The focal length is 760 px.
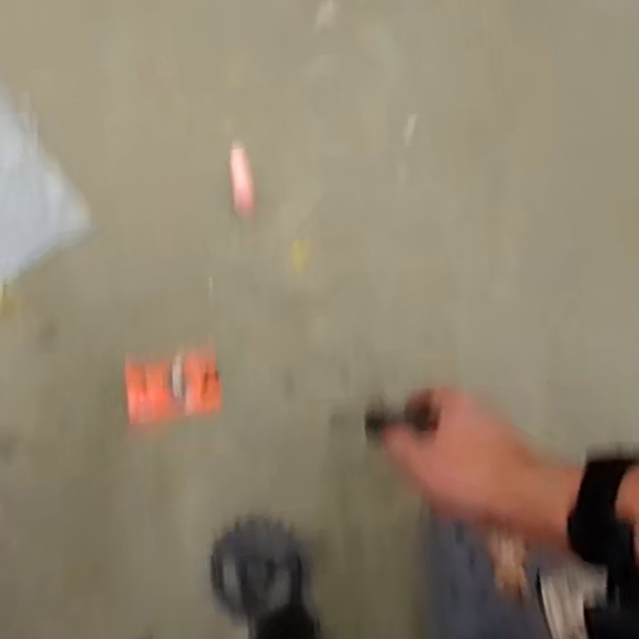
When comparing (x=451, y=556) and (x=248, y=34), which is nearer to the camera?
(x=451, y=556)

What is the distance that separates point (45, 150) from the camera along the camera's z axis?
80.1cm

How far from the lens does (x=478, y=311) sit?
0.775 meters

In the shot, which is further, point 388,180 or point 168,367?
point 388,180

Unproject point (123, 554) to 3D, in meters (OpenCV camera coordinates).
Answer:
(-0.172, 0.203, 0.674)

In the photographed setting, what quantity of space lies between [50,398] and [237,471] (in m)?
0.187

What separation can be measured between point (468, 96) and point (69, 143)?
454 millimetres

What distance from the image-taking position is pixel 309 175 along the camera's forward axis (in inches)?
31.67

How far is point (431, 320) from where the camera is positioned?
767 mm

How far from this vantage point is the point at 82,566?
66.3 cm

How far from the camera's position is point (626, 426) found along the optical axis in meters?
0.758

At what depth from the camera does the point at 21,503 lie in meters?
0.661

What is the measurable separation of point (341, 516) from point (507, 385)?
0.203 m

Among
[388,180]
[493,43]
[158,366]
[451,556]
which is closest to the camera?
[451,556]

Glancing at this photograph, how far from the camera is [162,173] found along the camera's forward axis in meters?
0.803

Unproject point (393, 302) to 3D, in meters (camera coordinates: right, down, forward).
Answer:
(0.073, -0.019, 0.770)

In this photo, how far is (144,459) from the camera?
70.4 cm

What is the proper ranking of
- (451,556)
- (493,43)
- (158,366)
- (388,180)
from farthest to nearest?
(493,43) → (388,180) → (158,366) → (451,556)

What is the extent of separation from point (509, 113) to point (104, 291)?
491 mm

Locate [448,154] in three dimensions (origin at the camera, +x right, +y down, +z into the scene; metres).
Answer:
(0.140, -0.182, 0.831)

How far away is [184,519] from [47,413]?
159 millimetres

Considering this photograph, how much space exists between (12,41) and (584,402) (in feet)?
2.428
